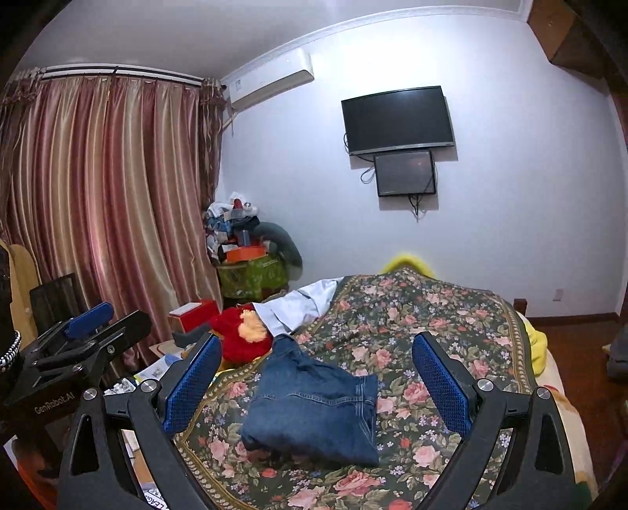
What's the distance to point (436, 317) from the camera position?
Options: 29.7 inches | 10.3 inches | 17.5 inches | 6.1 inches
29.7 inches
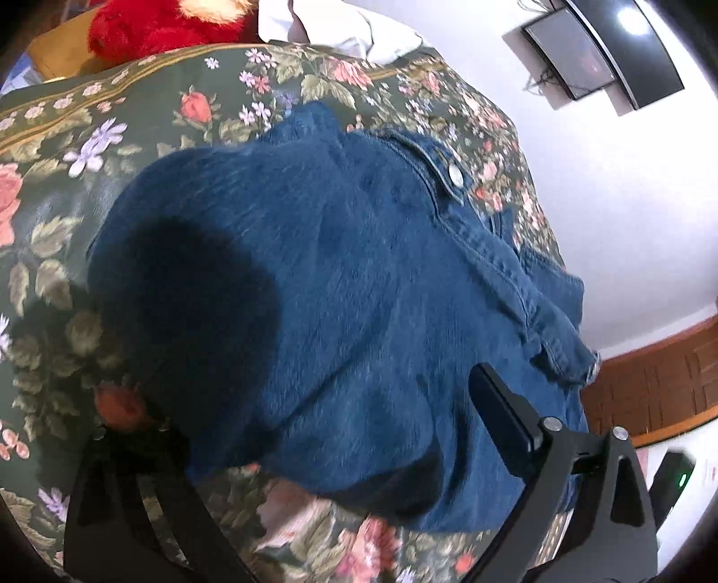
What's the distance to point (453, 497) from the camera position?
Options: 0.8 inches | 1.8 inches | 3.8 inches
3.8 inches
